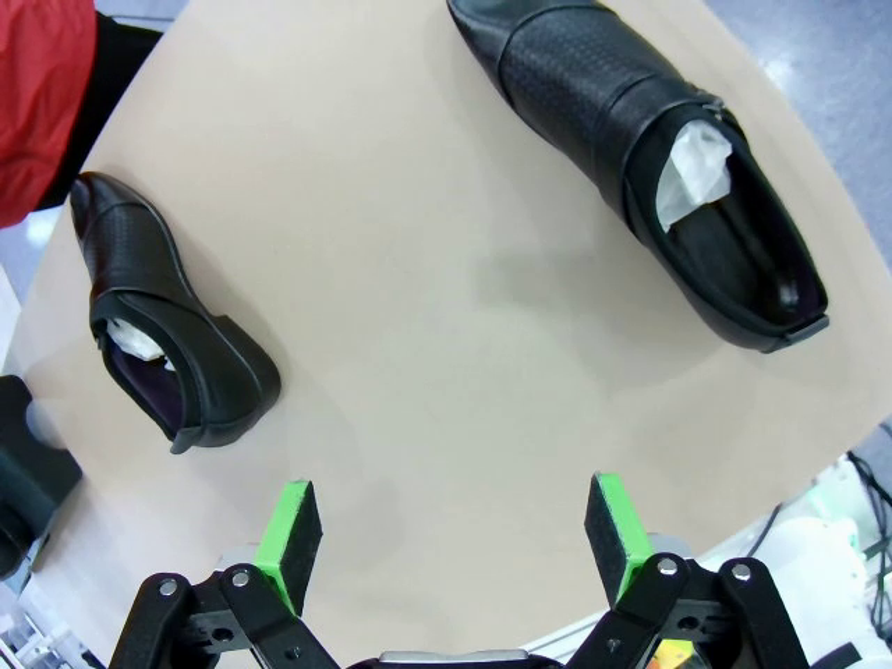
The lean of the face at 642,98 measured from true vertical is 48 deg.
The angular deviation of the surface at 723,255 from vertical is 82 deg.
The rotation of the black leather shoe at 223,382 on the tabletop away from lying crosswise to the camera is 47 deg.
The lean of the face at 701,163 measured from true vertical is 48 deg.
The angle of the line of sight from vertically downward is 19 deg.
